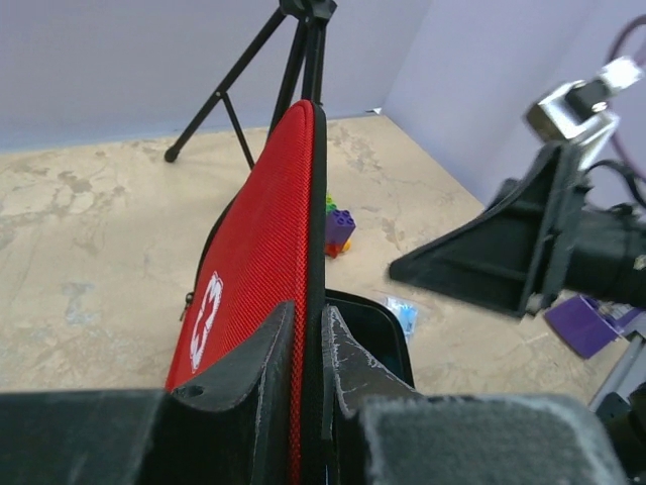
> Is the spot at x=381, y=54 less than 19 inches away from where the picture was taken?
No.
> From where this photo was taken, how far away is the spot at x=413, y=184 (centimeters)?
80.2 centimeters.
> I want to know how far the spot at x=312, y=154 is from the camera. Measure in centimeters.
20.2 centimeters.
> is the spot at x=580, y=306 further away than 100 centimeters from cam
No.
